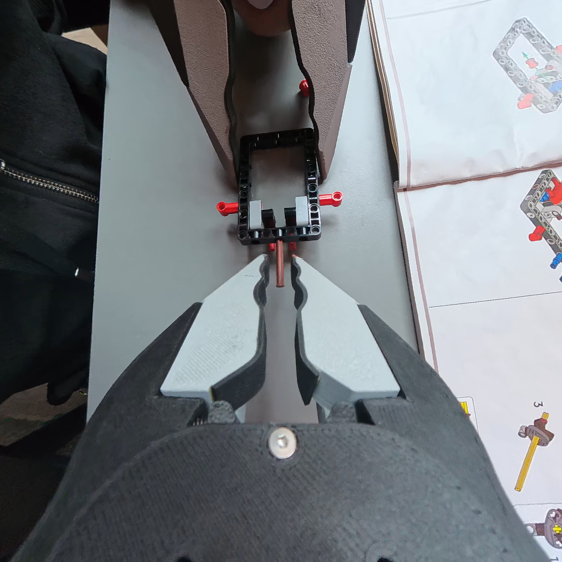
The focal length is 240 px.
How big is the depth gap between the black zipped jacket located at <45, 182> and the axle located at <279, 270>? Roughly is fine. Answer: About 3 cm
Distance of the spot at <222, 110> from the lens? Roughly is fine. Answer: About 14 cm
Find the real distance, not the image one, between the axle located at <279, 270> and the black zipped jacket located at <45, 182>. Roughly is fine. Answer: About 20 cm
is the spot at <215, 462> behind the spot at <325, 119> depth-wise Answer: Nope
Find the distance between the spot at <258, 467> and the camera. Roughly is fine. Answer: About 5 cm
